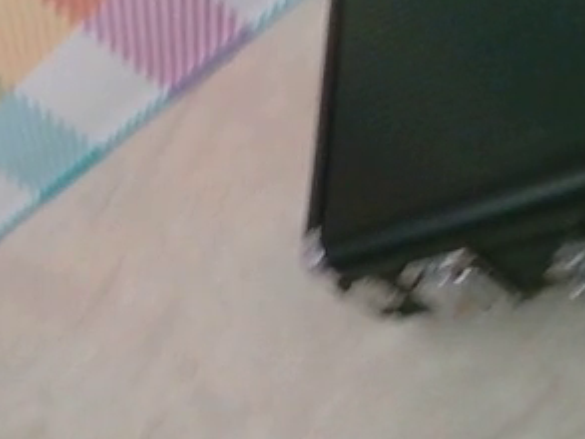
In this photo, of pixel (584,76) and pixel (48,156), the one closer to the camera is pixel (584,76).
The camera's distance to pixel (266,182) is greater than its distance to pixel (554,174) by 0.207 m.
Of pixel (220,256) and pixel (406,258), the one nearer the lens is pixel (406,258).
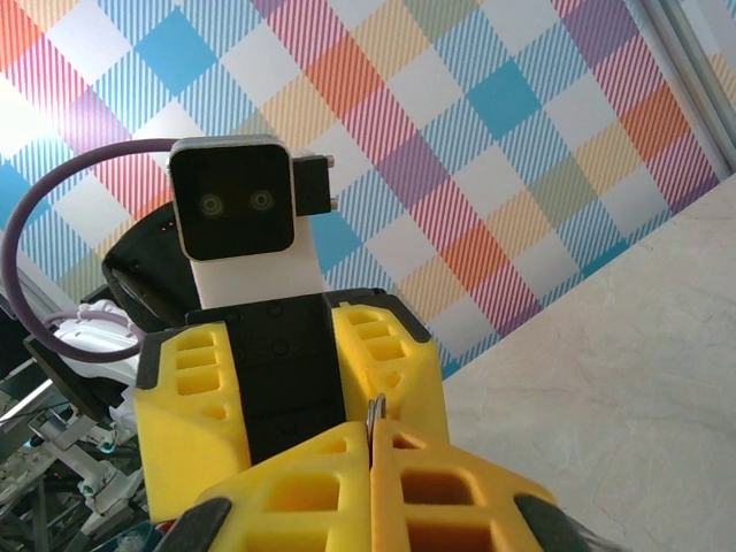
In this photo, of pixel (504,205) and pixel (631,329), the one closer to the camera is pixel (631,329).
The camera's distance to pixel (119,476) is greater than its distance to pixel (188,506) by 1.133 m.
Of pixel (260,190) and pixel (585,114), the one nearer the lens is pixel (260,190).
